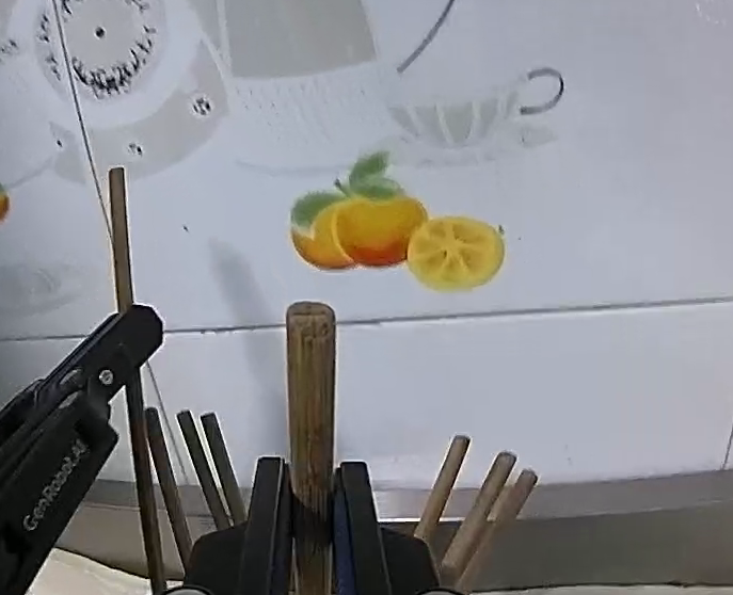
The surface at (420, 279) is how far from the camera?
About 31.3 centimetres
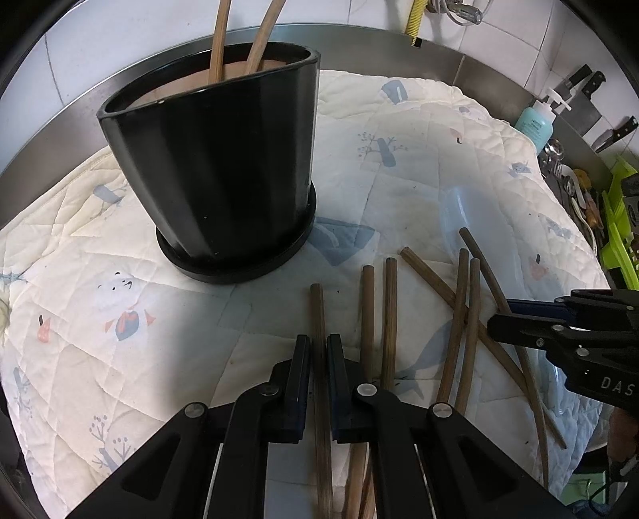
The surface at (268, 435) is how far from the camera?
About 6.8 centimetres
